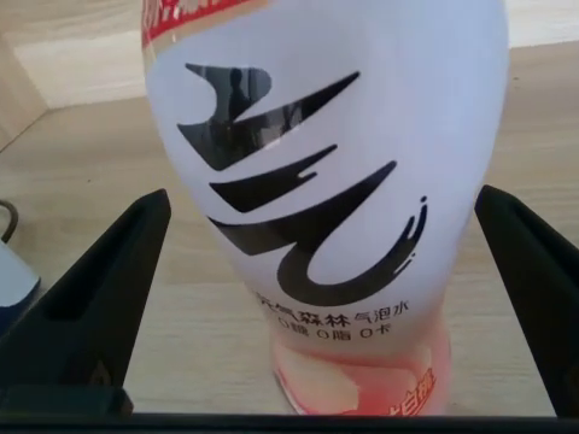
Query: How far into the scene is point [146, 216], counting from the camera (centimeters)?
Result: 10.6 cm
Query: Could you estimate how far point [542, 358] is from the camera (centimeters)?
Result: 8.9 cm
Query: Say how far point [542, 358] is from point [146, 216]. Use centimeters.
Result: 10.4 cm
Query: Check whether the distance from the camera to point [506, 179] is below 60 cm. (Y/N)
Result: Y
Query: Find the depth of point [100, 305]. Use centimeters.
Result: 7.9 cm
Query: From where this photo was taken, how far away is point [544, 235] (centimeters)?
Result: 9.6 cm
